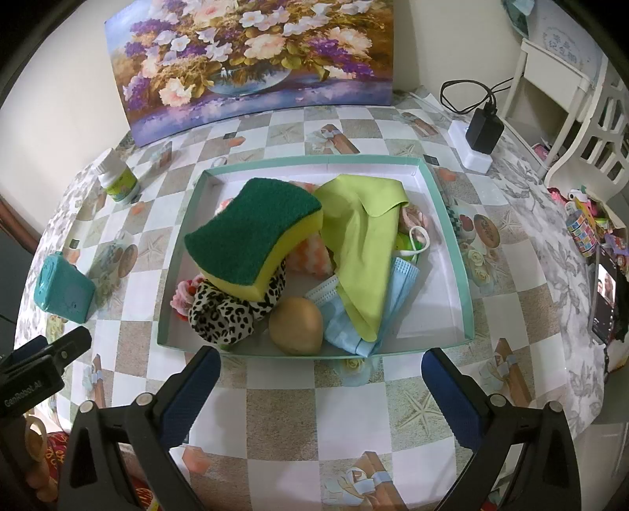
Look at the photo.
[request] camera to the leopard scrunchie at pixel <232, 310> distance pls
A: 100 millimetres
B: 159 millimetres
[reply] B
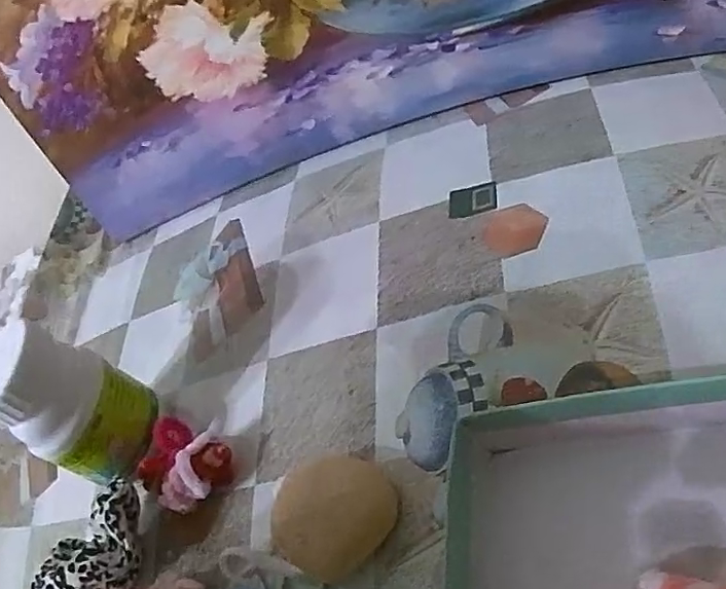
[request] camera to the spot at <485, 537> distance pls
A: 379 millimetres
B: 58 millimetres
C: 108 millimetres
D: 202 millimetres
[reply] D
